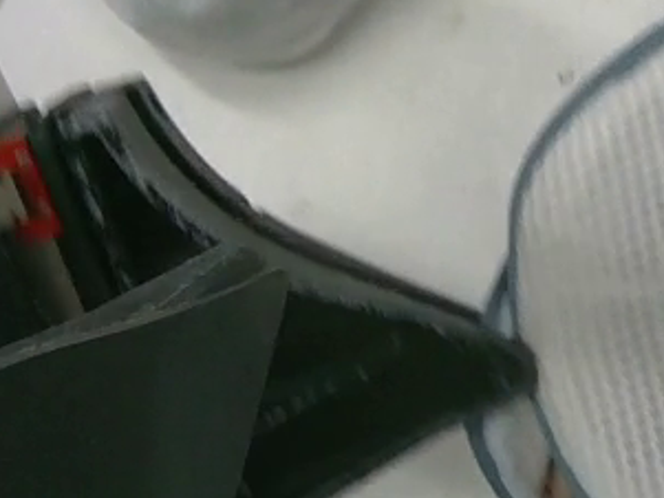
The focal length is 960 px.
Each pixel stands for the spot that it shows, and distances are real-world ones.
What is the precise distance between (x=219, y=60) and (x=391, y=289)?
8.60 inches

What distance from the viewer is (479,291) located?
383 mm

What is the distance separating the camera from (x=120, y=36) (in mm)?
497

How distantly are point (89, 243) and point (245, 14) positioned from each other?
0.20m

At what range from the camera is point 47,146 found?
0.19 meters

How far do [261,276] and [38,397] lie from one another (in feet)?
0.19

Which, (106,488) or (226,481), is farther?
(226,481)

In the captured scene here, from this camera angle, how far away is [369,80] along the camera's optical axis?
1.399 ft

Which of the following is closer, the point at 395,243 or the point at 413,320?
the point at 413,320

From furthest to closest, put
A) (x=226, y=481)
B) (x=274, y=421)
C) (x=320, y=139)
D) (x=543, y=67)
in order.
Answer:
(x=320, y=139) > (x=543, y=67) > (x=274, y=421) > (x=226, y=481)

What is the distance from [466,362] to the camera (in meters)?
0.23

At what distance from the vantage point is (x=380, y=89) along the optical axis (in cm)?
42.3

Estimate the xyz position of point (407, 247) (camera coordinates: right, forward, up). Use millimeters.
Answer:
(32, 402, 1)

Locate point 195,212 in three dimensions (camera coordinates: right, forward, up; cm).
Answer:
(-2.7, 20.9, 0.8)

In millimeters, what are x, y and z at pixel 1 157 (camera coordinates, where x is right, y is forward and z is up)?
(-59, 192, 18)

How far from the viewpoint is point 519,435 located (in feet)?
0.80

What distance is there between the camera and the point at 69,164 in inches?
7.84

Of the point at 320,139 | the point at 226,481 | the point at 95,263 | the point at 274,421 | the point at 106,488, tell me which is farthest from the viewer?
the point at 320,139

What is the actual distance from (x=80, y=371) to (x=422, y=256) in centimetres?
30.2

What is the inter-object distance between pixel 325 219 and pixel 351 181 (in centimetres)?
1.9

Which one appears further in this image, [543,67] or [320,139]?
[320,139]

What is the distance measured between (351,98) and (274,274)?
284 millimetres

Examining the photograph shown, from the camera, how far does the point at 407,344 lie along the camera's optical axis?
229 millimetres
